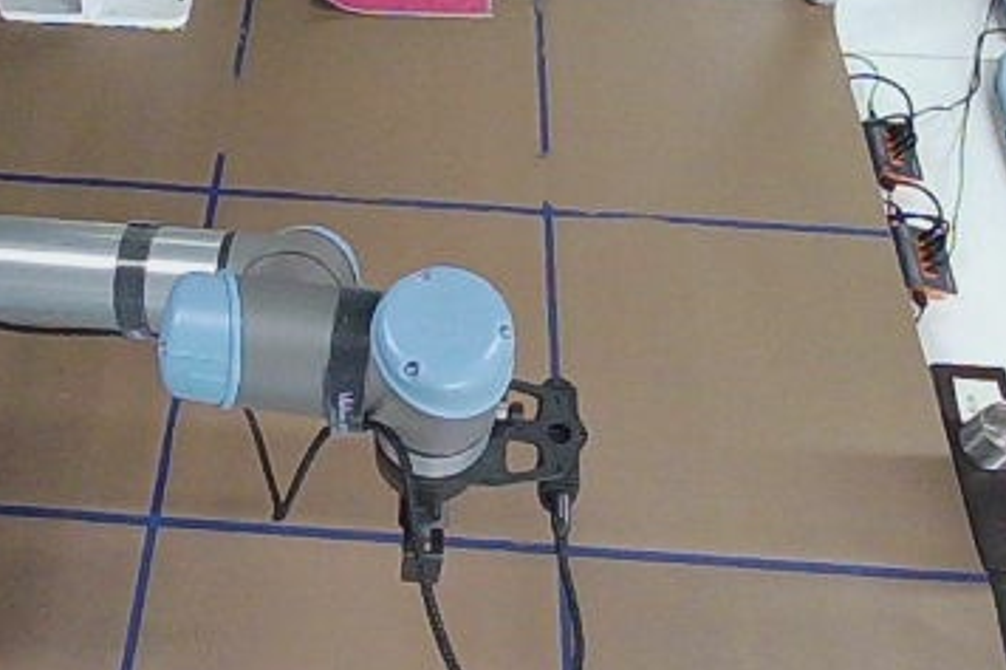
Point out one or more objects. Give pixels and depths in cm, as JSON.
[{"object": "small metal cup", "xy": [993, 436], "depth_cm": 108.0}]
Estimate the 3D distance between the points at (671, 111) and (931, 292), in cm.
38.0
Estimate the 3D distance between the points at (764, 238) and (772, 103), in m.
0.218
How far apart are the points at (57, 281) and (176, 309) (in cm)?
16.5
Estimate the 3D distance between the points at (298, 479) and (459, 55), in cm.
62.3
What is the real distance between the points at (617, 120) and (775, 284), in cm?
28.3
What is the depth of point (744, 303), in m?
1.167
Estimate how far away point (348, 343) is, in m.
0.561
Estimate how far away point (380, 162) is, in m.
1.279
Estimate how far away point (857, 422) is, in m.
1.083
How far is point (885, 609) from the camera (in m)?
0.973
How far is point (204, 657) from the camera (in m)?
0.952
